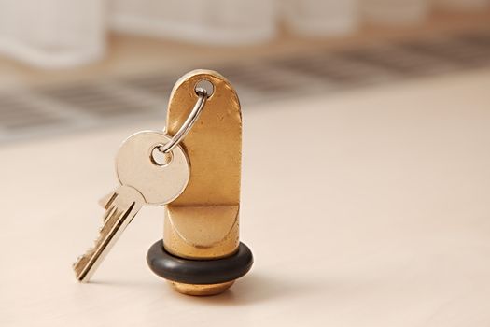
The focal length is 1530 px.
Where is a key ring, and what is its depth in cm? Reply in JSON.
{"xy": [188, 121], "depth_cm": 52.8}
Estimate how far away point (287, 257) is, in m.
0.600
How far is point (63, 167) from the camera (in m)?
0.716
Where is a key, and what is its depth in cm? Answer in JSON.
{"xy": [136, 191], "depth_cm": 53.9}
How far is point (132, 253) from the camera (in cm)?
59.7
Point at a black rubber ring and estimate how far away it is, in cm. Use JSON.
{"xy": [199, 266], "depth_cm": 53.7}
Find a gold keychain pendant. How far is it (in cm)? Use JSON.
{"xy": [206, 193], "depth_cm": 54.0}
